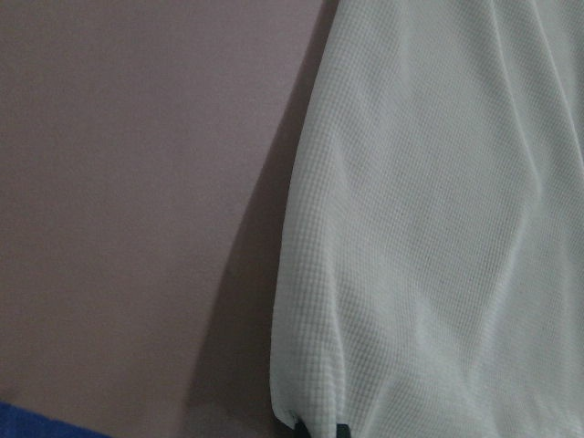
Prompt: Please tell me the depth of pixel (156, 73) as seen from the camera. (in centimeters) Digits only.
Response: 15

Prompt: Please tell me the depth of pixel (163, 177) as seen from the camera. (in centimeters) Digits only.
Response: 15

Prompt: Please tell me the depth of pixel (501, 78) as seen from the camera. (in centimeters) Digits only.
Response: 25

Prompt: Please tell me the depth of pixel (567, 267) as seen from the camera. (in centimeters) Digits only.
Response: 27

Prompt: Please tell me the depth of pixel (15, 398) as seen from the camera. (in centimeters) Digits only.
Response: 13

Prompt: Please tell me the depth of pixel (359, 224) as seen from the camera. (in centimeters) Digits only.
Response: 19

